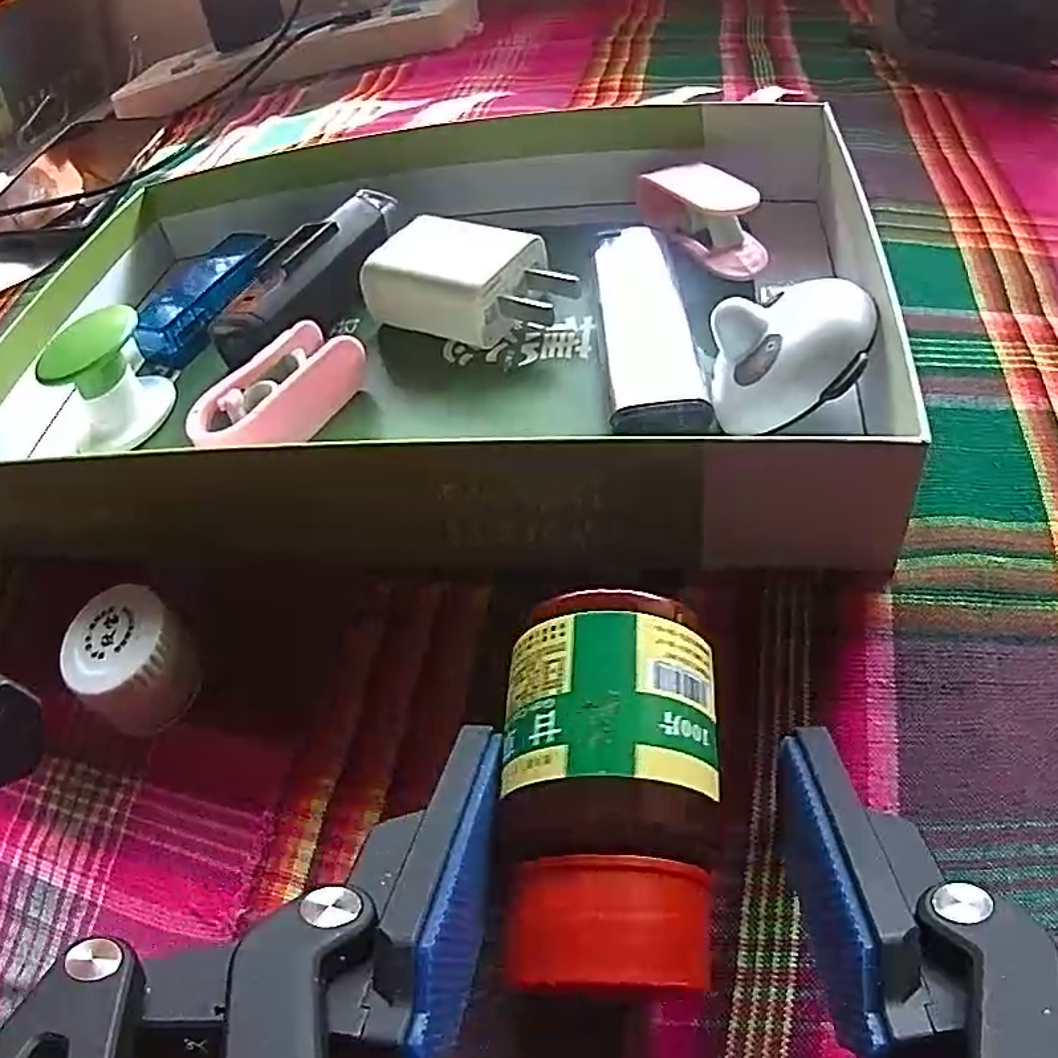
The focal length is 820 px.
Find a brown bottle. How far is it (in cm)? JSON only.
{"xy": [607, 830], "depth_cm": 9.6}
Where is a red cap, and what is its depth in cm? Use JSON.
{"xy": [591, 920], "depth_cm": 9.0}
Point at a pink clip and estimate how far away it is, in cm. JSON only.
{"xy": [312, 375], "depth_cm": 18.2}
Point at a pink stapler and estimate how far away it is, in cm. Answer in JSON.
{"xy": [695, 203], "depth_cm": 19.8}
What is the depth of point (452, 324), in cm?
20.0
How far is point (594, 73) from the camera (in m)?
0.348
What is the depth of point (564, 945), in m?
0.089
